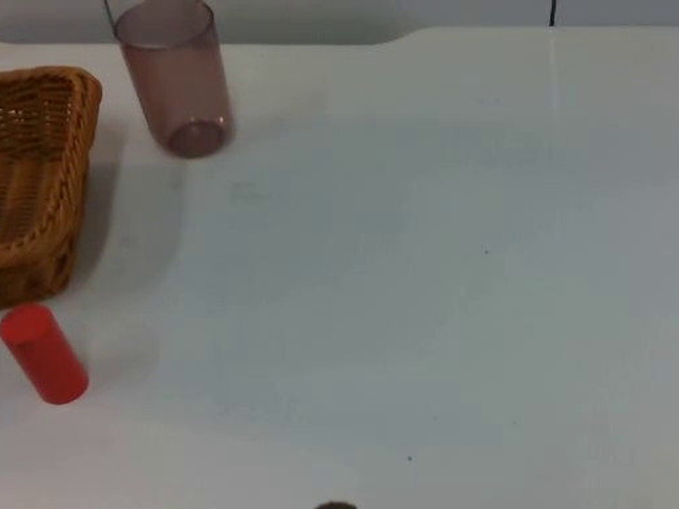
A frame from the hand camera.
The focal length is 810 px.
Measure the red cylinder for me, longest side.
A) 2.8 centimetres
B) 6.2 centimetres
C) 0.6 centimetres
D) 1.3 centimetres
B)
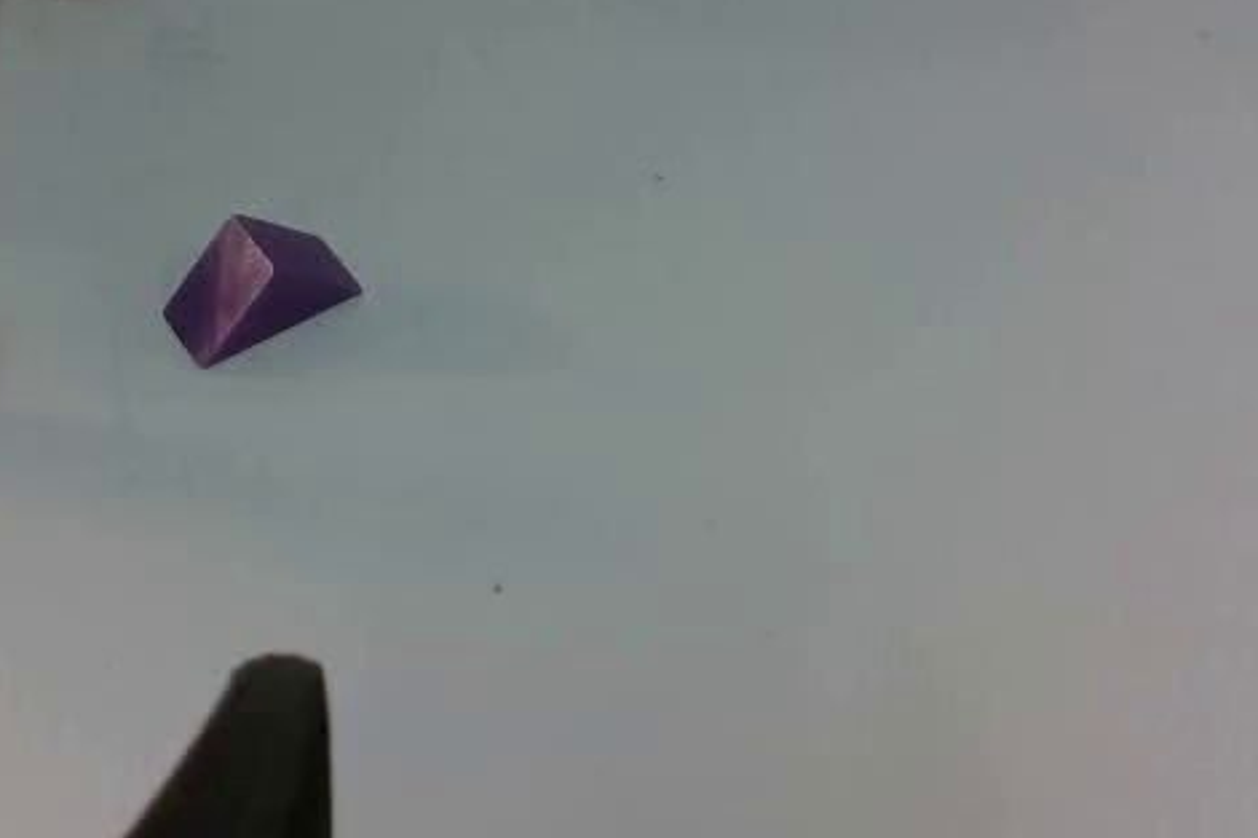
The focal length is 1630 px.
Measure the triangular block for me, longest side.
A) 2.8 centimetres
B) 1.5 centimetres
C) 5.6 centimetres
C)
